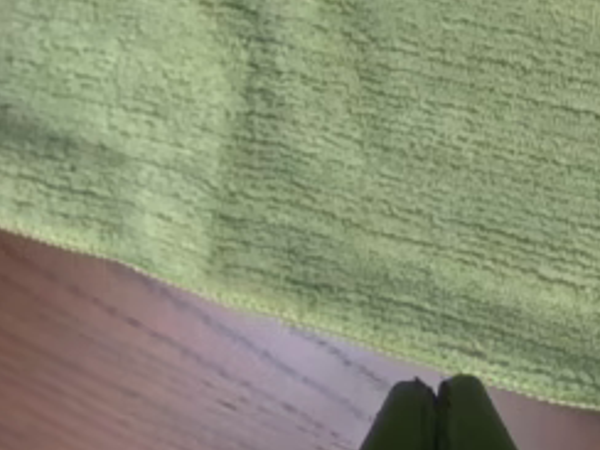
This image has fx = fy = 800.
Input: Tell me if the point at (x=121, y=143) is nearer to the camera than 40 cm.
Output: Yes
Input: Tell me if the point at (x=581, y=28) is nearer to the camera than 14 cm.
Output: No
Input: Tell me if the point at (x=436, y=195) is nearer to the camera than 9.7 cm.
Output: No
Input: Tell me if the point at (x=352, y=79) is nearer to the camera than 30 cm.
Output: Yes
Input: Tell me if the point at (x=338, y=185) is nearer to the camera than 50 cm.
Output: Yes
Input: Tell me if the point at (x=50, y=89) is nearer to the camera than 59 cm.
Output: Yes
